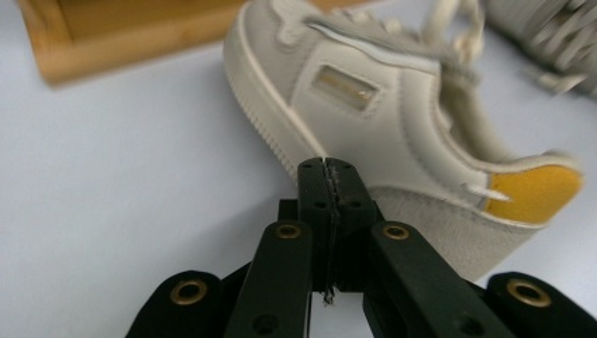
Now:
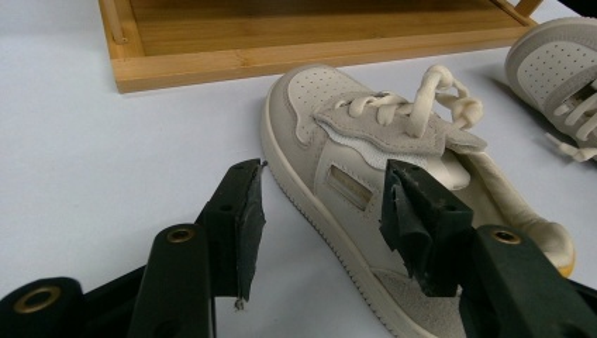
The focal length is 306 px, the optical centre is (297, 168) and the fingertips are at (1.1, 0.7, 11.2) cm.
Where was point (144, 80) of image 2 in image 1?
[75, 71]
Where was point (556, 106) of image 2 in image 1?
[536, 32]
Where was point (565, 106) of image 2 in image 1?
[545, 31]
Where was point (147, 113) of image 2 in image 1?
[83, 106]
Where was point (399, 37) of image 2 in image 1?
out of view
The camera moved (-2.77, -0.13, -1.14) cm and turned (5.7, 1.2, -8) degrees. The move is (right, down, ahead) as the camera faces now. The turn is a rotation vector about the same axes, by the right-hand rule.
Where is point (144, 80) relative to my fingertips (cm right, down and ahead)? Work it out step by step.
Same point in image 1: (75, 71)
Lens distortion: small
Corrected for the turn = (75, 71) rotated by (-5.7, -1.2, 8) degrees = (86, 73)
Disparity in x = 86 - 144 = -58 px
Pixels from centre = 86 - 297 = -211 px
Depth = (focal length * move right - pixels from centre * move ahead) / disparity = (306 * (-2.77) - (-211) * (-1.14)) / (-58) = (-847.62 - 240.54) / (-58) = -1088.16 / (-58) = 18.8 cm
Right of the camera = (x - centre x) * depth / focal length = (144 - 297) * 18.8 / 306 = -9.4 cm
Down from the camera = (y - centre y) * depth / focal length = (80 - 168) * 18.8 / 306 = -5.4 cm
Offset = (right, down, depth) - fingertips = (-9.4, -5.4, 18.8) - (1.1, 0.7, 11.2) = (-10.5, -6.1, 7.6) cm
Is that point where the fingertips would close? no
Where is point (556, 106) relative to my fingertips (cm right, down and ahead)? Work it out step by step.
Same point in image 1: (536, 32)
Lens distortion: small
Corrected for the turn = (536, 32) rotated by (-5.7, -1.2, 8) degrees = (532, 101)
Disparity in x = 532 - 556 = -24 px
Pixels from centre = 532 - 297 = 235 px
Depth = (focal length * move right - pixels from centre * move ahead) / disparity = (306 * (-2.77) - 235 * (-1.14)) / (-24) = (-847.62 - (-267.9)) / (-24) = -579.72 / (-24) = 24.2 cm
Right of the camera: about 20.8 cm
Down from the camera: about -5.0 cm
Offset = (right, down, depth) - fingertips = (20.8, -5.0, 24.2) - (1.1, 0.7, 11.2) = (19.7, -5.7, 13.0) cm
Is that point where the fingertips would close? no
